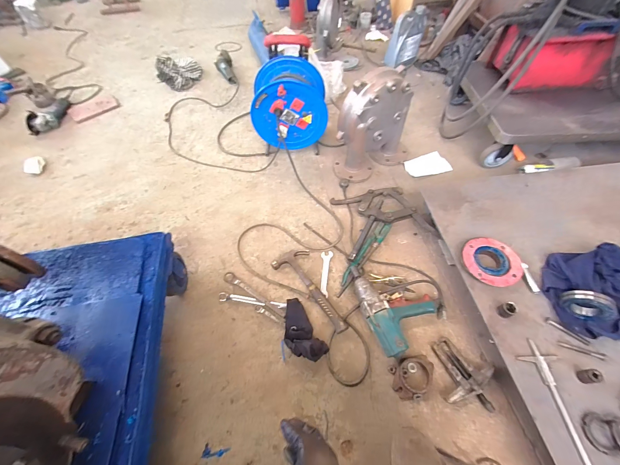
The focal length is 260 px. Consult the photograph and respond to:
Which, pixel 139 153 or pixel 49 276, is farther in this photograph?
pixel 139 153

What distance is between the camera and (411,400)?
68.5 cm

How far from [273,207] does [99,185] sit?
2.536 ft

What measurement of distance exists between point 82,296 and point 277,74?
98.5cm

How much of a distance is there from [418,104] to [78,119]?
1837 millimetres

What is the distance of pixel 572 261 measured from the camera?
733 millimetres

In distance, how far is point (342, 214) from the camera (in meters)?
1.024

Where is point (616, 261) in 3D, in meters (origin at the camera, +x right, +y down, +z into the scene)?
(0.801, 0.075, 0.684)

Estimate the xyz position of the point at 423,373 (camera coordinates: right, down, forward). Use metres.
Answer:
(0.307, 0.379, 0.706)

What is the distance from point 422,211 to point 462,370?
1.751 ft

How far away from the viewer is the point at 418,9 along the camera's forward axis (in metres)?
1.470

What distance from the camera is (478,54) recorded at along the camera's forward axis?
4.385 ft

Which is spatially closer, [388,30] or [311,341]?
[311,341]

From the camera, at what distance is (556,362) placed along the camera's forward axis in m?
0.628

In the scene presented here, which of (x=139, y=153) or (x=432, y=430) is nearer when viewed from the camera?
(x=432, y=430)

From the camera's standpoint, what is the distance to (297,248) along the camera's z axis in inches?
36.77

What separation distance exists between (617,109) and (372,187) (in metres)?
0.994

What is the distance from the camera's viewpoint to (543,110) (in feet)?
3.509

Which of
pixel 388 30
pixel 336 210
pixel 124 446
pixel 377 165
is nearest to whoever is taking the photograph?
pixel 124 446

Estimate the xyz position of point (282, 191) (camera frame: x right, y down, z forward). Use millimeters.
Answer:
(-117, -174, 1103)

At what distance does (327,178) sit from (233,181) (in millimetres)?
402

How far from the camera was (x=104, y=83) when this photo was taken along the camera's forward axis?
1.617 m

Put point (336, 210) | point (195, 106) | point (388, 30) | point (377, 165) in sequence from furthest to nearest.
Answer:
point (388, 30) > point (195, 106) > point (377, 165) > point (336, 210)
